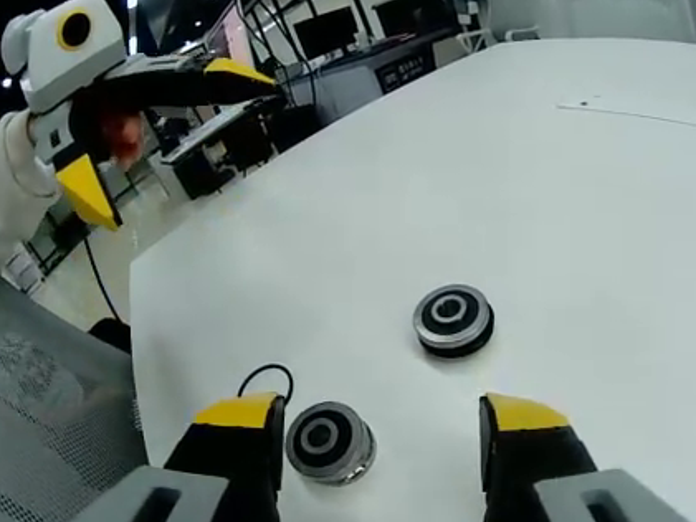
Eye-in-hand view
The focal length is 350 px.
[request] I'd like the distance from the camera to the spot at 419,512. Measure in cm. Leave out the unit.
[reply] 12.0
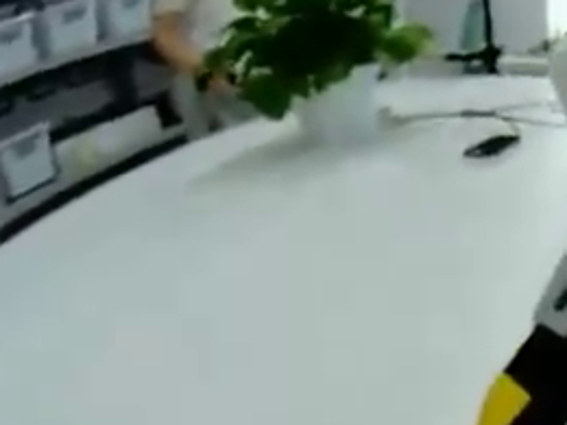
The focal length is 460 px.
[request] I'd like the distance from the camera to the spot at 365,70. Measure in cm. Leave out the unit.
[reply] 73.4
